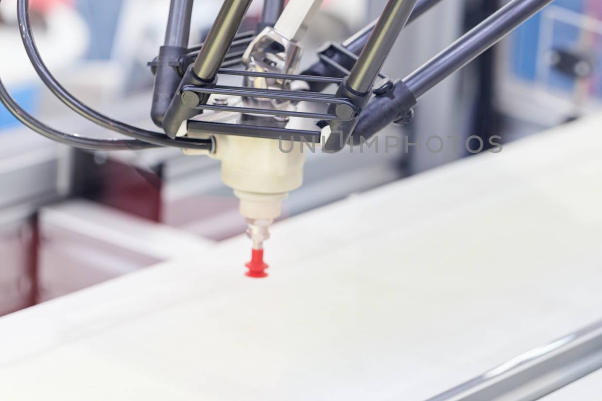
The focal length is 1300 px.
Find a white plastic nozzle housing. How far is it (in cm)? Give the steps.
Pixel: (260, 173)
Opposite edges: (216, 135), (285, 198)
Span in pixels = √((285 − 216)² + (198 − 135)²) = 93 px
True span ≈ 9.5 cm
Distance = focal length × true span / span in pixels = 1300 × 9.5 / 93 = 132.8 cm
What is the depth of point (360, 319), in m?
1.472
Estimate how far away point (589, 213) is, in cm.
172.7
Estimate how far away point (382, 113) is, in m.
1.302
